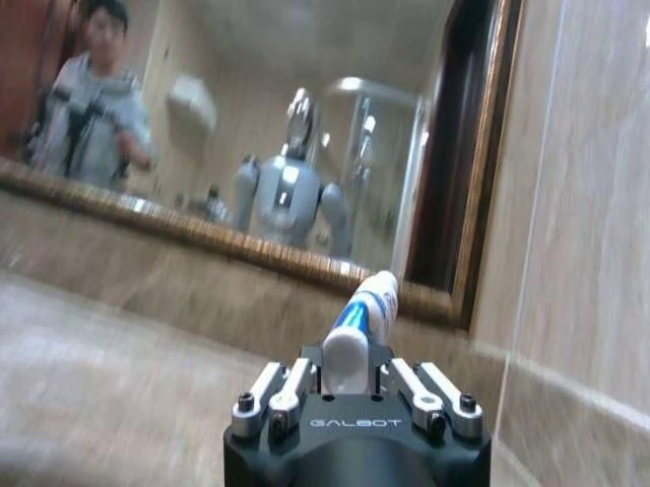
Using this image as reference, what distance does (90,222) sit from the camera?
0.686 metres

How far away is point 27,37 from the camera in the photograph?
208.5 cm

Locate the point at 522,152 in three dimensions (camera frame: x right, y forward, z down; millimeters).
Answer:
(392, 663, -148)

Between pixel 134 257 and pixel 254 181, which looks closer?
pixel 134 257

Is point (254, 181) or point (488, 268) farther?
point (254, 181)

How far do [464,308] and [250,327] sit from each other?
417 millimetres

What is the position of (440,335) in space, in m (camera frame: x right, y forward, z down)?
(0.216, 0.636, 0.122)

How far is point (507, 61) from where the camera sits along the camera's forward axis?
666 millimetres

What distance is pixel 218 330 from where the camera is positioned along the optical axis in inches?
25.95

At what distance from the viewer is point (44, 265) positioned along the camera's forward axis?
686 mm

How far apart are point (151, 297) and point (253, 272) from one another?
0.212m

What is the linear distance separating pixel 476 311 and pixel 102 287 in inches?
29.73

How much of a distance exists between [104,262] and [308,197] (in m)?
0.929

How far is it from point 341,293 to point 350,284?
0.026 meters

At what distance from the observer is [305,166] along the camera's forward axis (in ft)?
4.960

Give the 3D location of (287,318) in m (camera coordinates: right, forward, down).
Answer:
(-0.079, 0.654, 0.100)

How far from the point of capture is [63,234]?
0.687 meters

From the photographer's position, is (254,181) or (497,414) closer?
(497,414)

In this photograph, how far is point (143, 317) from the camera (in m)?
0.668

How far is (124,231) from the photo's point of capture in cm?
68.1

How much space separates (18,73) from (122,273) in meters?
2.222
